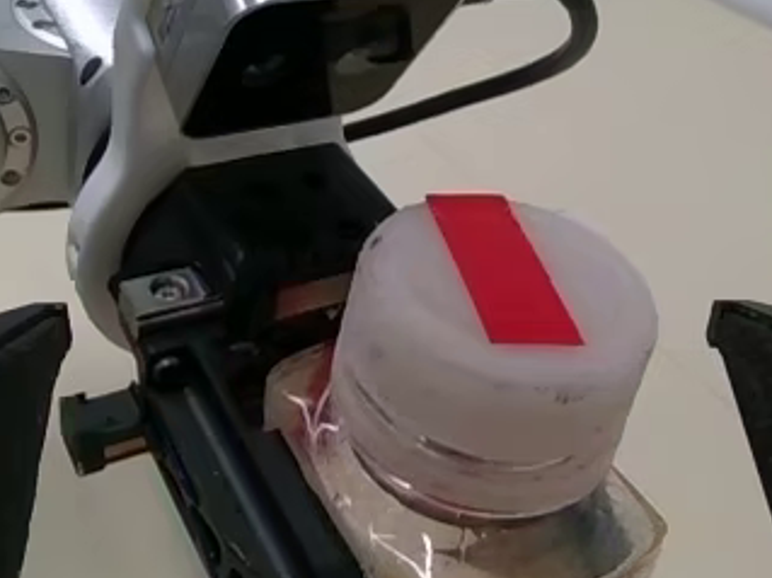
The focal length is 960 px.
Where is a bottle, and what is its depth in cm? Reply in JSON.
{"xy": [456, 448], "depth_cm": 11.8}
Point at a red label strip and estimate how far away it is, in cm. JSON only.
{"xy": [514, 296], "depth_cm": 12.0}
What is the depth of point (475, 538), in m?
0.128
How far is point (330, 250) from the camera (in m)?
0.174
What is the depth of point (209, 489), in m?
0.147
